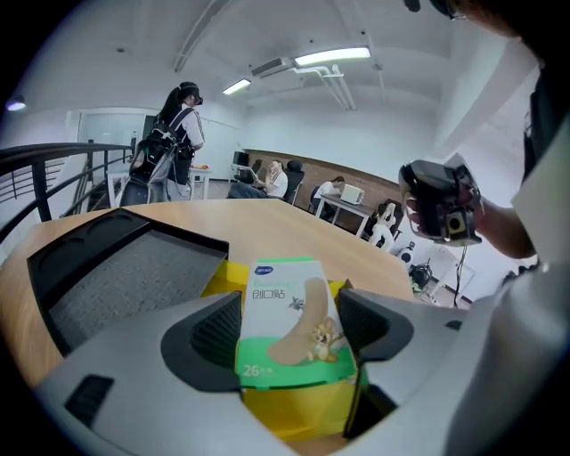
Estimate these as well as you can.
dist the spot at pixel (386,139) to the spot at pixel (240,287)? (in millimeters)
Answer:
Best guess: 3360 mm.
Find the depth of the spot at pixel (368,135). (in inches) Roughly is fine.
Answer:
That's 89 in.
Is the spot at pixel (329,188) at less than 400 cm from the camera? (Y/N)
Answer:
Y.
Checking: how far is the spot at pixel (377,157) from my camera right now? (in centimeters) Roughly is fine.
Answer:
Estimated at 227 cm.
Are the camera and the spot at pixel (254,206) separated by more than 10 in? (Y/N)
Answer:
Y.
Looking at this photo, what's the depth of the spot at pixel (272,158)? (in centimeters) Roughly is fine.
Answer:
Around 401 cm.
